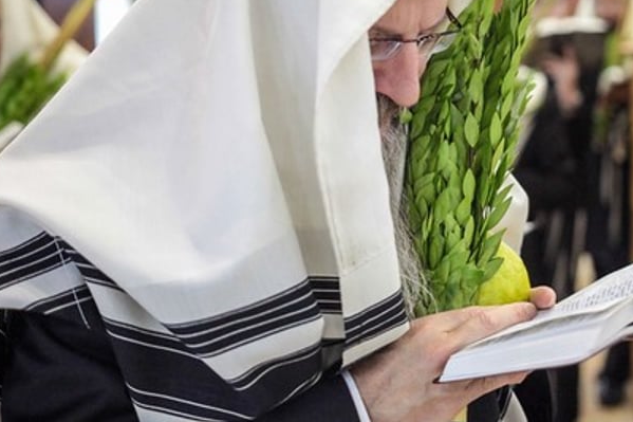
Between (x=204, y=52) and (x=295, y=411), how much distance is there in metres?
0.39

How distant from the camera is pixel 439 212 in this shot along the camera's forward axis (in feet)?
3.71

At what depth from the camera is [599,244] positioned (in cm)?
437

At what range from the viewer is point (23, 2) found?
9.13 ft

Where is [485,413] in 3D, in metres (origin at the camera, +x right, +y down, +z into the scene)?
(0.22, 0.26, 1.24)

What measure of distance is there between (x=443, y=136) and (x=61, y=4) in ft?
26.7

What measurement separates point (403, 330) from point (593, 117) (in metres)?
3.47

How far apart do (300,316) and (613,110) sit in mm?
3796

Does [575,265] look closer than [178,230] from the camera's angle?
No

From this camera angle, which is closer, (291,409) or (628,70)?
(291,409)

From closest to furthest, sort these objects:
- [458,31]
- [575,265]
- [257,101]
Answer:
[257,101], [458,31], [575,265]

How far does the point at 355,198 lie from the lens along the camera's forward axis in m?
0.94

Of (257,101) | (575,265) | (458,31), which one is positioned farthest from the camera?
(575,265)

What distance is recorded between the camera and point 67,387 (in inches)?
40.5

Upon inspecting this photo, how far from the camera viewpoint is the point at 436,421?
1045mm

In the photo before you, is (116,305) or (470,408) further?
(470,408)

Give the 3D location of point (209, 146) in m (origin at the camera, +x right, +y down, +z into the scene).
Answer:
(-0.11, -0.06, 0.97)

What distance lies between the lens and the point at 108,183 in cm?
103

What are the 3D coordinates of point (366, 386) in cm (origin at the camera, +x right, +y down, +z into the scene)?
(5, 19, 106)

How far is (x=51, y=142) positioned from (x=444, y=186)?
0.45 metres

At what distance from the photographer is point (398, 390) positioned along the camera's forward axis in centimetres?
104

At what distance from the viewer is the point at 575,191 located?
12.9 feet

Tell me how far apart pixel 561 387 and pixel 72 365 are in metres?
2.87
